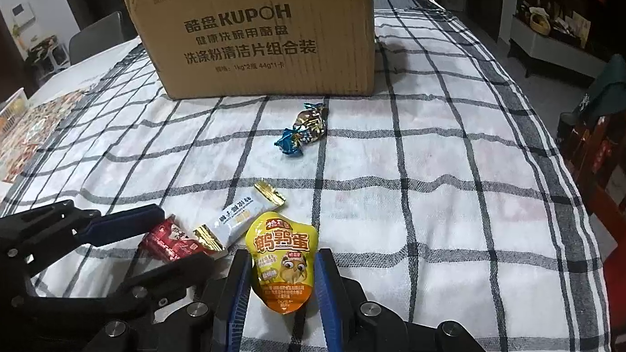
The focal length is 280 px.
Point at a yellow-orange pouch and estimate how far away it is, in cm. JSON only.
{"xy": [283, 264], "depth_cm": 11.6}
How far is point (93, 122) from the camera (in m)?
0.339
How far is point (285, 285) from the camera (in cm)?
11.3
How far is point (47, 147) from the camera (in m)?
0.342
